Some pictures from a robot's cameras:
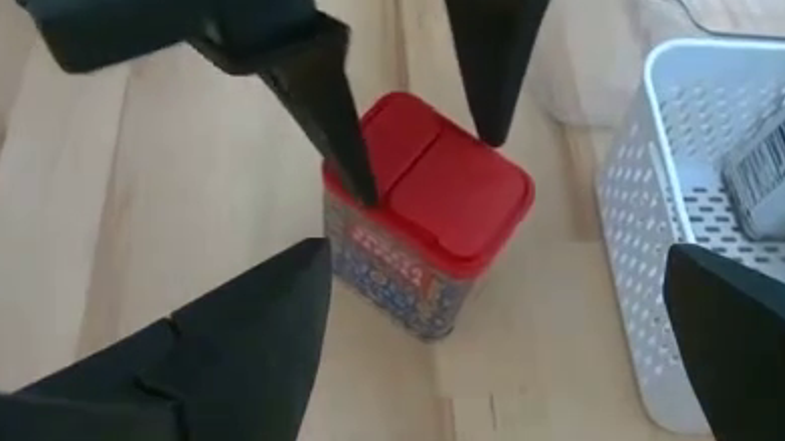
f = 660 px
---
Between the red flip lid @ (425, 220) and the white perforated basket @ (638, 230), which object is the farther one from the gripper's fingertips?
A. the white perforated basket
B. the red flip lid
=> A.
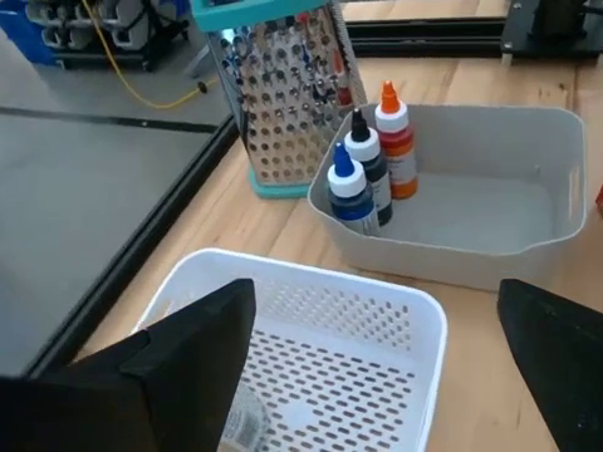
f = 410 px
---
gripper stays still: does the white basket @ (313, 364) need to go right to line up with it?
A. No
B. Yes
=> B.
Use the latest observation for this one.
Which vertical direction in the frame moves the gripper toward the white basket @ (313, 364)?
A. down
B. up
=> A.
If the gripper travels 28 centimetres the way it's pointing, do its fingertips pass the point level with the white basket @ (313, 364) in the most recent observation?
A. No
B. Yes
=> B.
